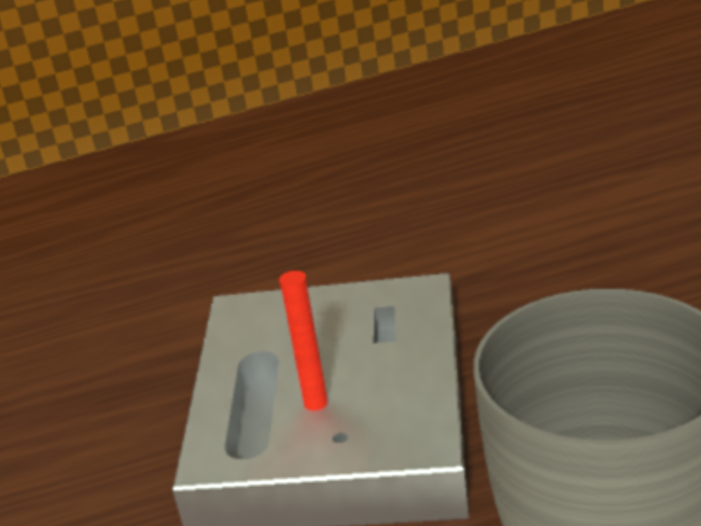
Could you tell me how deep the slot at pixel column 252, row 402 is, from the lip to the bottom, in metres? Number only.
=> 0.01
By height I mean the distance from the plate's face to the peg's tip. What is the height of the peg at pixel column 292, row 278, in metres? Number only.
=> 0.04
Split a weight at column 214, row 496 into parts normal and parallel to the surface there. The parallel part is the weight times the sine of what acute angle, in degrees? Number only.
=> 89
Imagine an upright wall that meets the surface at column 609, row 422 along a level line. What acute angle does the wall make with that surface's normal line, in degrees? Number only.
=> 82
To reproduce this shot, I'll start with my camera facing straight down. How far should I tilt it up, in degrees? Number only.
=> 58
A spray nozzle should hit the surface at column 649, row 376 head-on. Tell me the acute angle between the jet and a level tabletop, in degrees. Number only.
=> 4
